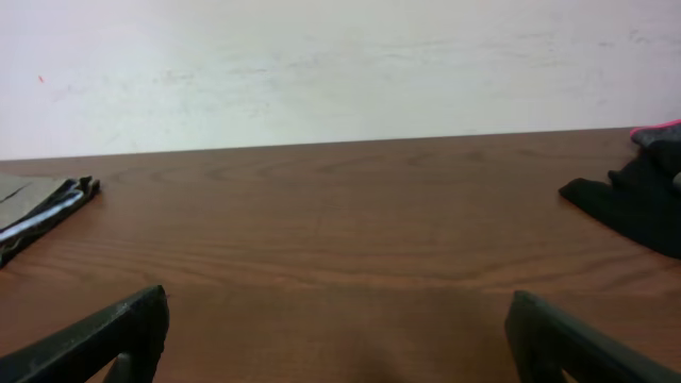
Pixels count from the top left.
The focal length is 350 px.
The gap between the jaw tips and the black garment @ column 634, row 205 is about 40.8cm.
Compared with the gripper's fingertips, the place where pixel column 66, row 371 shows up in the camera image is lower.
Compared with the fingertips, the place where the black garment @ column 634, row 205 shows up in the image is higher.
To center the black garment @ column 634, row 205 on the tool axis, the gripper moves 30.9cm to the right and 9.2cm down.
